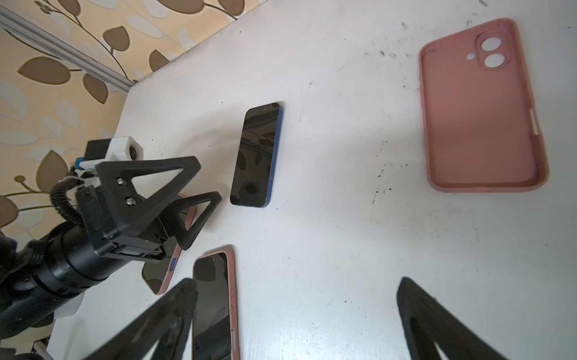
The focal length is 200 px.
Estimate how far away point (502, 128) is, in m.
0.169
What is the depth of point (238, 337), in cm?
24.4
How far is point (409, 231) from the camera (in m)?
0.186
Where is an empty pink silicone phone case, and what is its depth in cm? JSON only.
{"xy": [478, 118], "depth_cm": 17.9}
